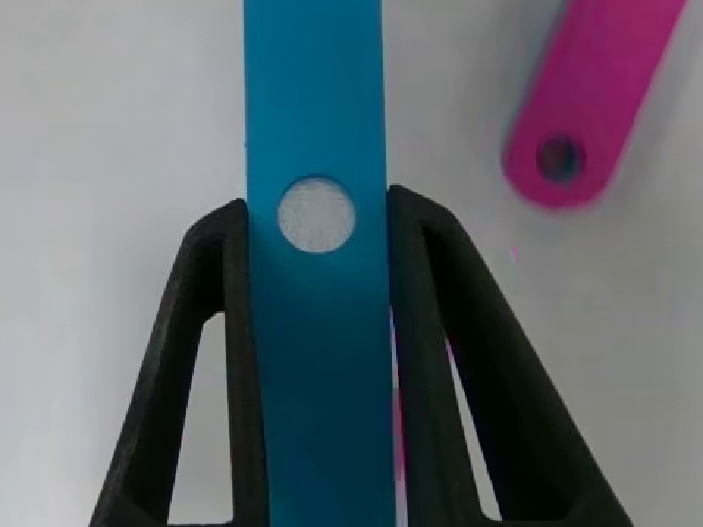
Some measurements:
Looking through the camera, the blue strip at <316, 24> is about 5.1 inches away.
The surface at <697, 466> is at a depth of 7.5 inches.
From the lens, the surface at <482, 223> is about 7.4 inches away.
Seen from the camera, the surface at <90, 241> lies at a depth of 7.1 inches.
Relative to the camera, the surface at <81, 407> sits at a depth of 7.0 inches.
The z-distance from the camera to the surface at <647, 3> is 7.2 inches.
